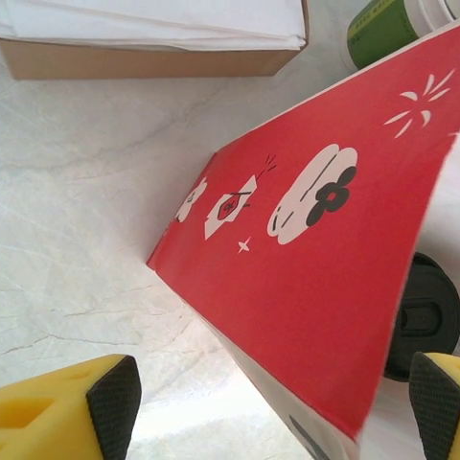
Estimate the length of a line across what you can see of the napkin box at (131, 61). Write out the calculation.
Real span ≈ 19.8 cm
Edge pixels: (4, 58), (285, 65)
Span in pixels = sqrt((285 - 4)^2 + (65 - 58)^2) = 281 px
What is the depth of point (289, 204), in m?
0.12
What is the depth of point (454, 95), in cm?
7.9
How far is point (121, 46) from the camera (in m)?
0.23
